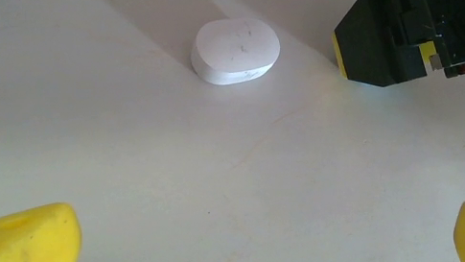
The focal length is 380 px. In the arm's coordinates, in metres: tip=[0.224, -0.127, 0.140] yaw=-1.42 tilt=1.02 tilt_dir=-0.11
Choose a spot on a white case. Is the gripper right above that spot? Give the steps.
White case: at (236, 51)
Where the gripper would land: (172, 259)
Error right in the image ~ 0.021 m
Error up in the image ~ 0.119 m
Image right, in the arm's axes = (cos(yaw), sin(yaw)) = (cos(-1.42), sin(-1.42)) = (0.150, -0.989)
Image up, in the arm's axes = (-sin(yaw), cos(yaw)) = (0.989, 0.150)
Move = error right * image right + error up * image up = 0.021 * (0.150, -0.989) + 0.119 * (0.989, 0.150) = (0.121, -0.003) m
Goal = tip + move = (0.224, -0.127) + (0.121, -0.003) = (0.345, -0.130) m
Length of the move = sqrt(0.121**2 + (-0.003)**2) = 0.121 m
Lined up (within 0.02 m)? 0.121 >= 0.02, so no
